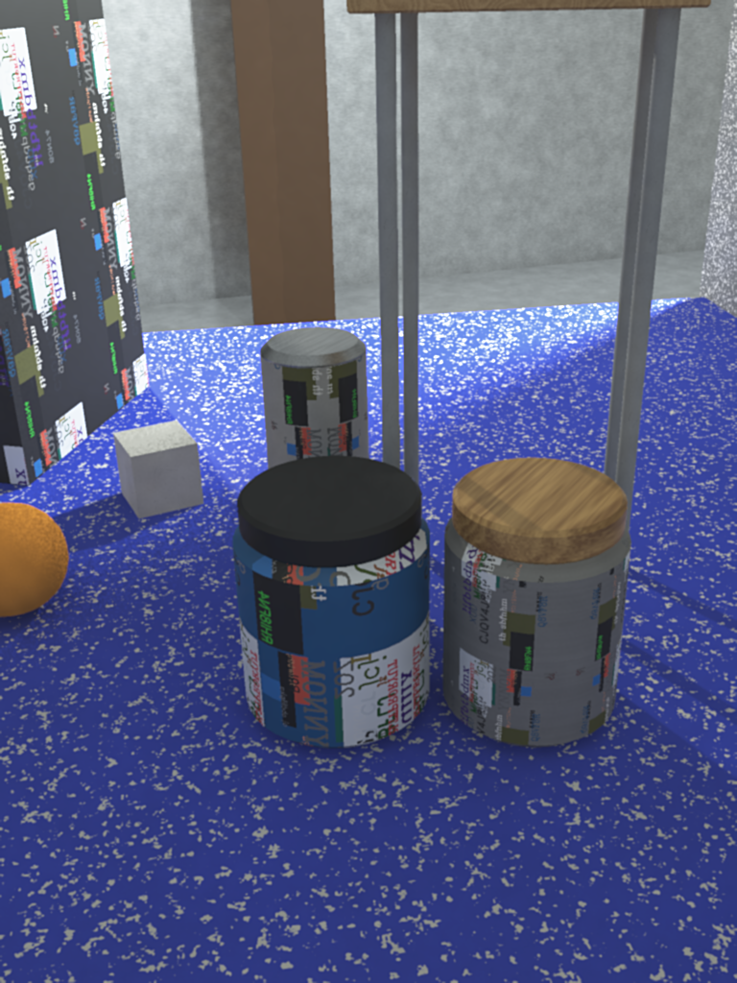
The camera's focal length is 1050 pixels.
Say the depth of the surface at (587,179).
3.9 m
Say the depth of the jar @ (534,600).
0.4 m
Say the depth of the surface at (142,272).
3.6 m
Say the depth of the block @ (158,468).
0.6 m
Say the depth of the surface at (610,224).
4.0 m
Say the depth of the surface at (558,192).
3.9 m
